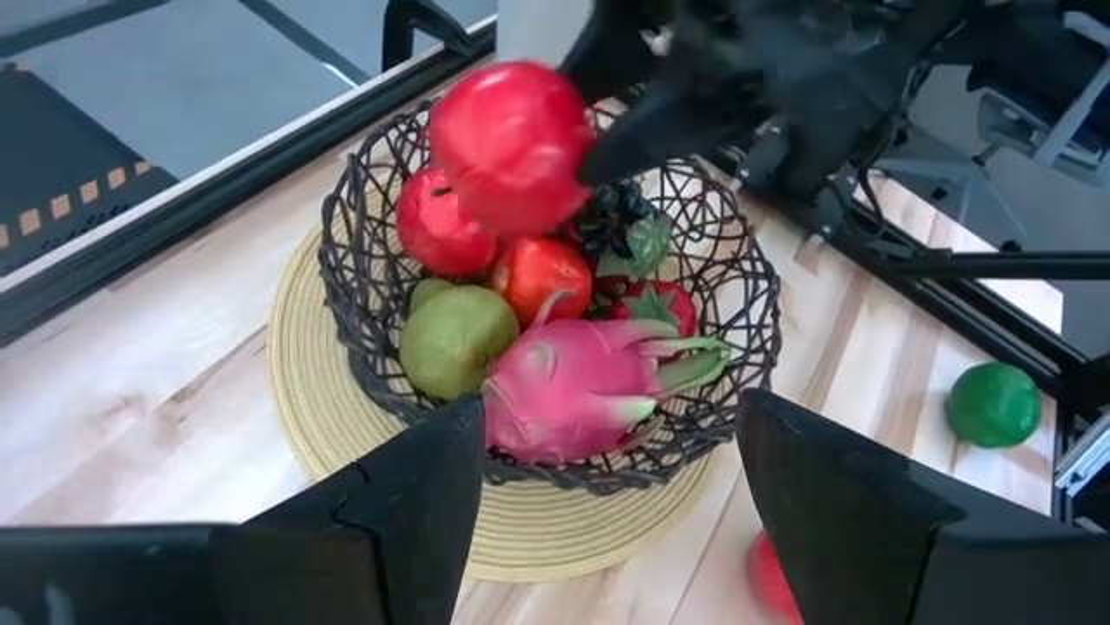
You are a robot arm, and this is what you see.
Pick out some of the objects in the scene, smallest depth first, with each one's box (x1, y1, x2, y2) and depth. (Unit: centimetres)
- red tomato: [430, 61, 595, 234], 24.1 cm
- pink dragon fruit: [482, 295, 730, 465], 31.6 cm
- green pear: [399, 285, 520, 399], 35.0 cm
- red tomato: [397, 167, 496, 276], 37.8 cm
- round woven placemat: [269, 231, 713, 582], 37.9 cm
- red tomato: [493, 236, 591, 328], 39.6 cm
- red fruit: [612, 280, 699, 337], 41.0 cm
- black wire basket: [319, 101, 780, 495], 47.6 cm
- green lime: [945, 361, 1041, 448], 49.5 cm

